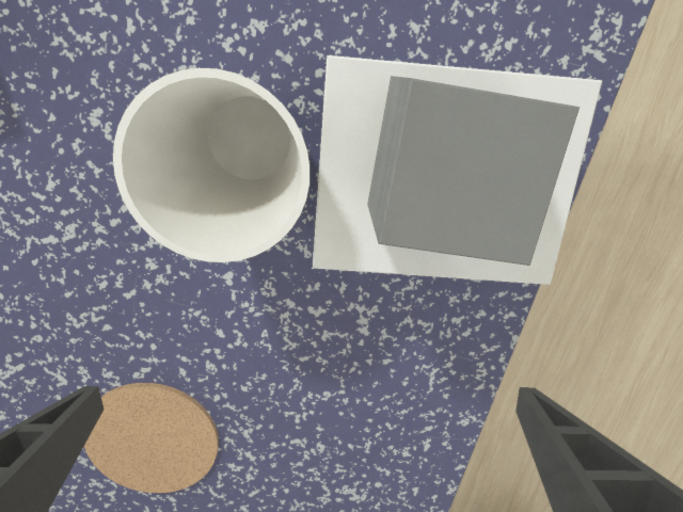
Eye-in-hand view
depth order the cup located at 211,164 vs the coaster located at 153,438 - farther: the coaster
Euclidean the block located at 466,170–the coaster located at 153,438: 28.5 cm
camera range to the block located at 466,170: 16.9 cm
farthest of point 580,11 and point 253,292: point 253,292
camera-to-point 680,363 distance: 123.8 cm
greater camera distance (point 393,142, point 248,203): point 248,203
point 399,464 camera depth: 35.5 cm
